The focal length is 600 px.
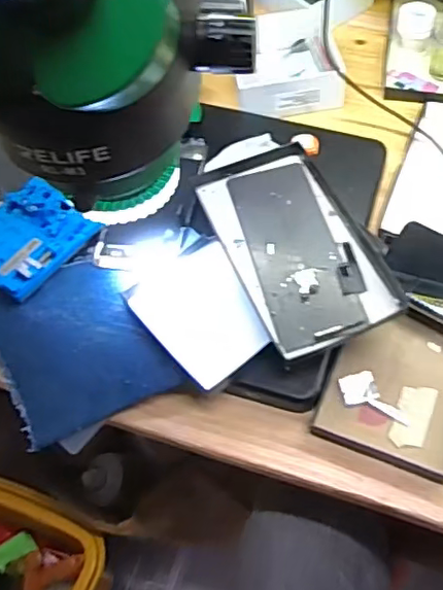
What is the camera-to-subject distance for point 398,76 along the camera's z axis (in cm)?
58.7

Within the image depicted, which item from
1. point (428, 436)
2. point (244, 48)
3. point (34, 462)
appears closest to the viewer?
point (244, 48)

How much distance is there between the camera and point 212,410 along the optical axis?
449 mm

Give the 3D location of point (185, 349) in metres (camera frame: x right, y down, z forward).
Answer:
(-0.023, 0.036, 0.421)

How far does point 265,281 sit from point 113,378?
0.127 meters

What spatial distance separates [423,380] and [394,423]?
0.042 m

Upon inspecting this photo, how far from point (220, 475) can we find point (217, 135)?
42.3cm

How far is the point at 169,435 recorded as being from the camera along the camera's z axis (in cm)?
44.1

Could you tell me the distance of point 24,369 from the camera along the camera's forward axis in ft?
1.523

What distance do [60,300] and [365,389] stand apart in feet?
0.773

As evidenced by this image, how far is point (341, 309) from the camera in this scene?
42.5 centimetres

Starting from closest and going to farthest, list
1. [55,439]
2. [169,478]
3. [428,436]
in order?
1. [428,436]
2. [55,439]
3. [169,478]

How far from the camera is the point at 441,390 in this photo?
427mm

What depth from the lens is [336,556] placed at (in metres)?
0.472

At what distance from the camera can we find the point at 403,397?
0.430m

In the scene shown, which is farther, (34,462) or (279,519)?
(34,462)

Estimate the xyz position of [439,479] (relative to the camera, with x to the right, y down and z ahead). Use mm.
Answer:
(146, 123, 398)

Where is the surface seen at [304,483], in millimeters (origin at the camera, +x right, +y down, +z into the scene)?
(57, 126, 413)

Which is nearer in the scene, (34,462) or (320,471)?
(320,471)

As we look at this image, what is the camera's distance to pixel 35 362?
461 mm

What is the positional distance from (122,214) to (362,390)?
0.207 m

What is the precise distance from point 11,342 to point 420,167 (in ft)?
1.215

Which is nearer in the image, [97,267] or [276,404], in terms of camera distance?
[276,404]
